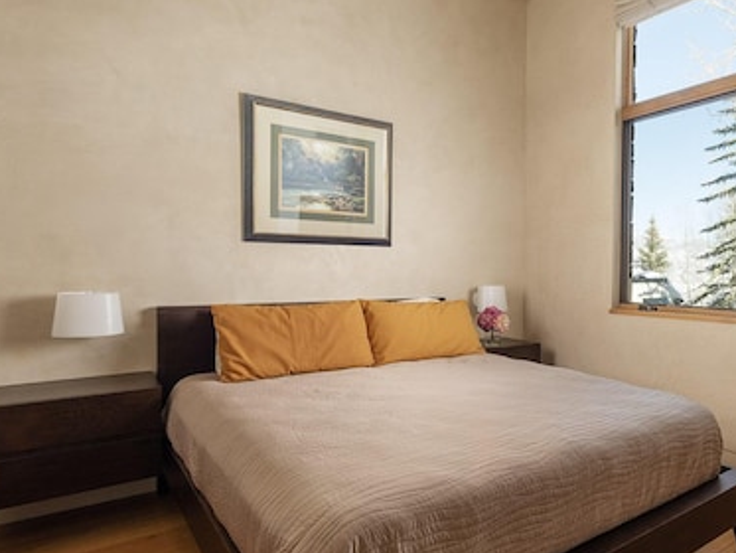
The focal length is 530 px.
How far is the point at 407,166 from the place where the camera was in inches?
140

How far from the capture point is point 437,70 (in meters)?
3.64

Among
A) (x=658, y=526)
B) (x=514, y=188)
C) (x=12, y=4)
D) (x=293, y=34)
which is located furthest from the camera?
(x=514, y=188)

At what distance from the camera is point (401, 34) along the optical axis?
139 inches

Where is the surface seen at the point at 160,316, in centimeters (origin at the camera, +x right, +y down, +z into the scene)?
(-103, 21, 281)

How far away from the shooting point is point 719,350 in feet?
8.82

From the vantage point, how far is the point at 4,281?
2607mm

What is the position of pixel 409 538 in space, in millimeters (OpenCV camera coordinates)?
(97, 580, 1170)

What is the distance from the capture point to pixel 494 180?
3862 millimetres

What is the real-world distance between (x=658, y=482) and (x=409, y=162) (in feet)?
8.12

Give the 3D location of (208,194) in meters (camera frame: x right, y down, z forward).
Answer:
(-0.85, -0.45, 2.99)

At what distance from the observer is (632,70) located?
10.7ft

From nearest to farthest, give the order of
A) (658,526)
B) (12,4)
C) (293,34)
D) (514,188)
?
(658,526), (12,4), (293,34), (514,188)

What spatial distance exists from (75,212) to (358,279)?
1.54 metres

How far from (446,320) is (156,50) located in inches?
84.1

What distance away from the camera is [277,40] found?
3.16 meters

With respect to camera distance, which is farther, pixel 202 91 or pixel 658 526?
pixel 202 91

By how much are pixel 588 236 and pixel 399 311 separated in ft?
4.61

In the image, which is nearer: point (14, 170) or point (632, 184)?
point (14, 170)

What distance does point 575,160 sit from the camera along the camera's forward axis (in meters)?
3.52

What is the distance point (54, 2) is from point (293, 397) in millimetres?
2213

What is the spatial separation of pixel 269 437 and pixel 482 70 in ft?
10.3

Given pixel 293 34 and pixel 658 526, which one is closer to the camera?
pixel 658 526
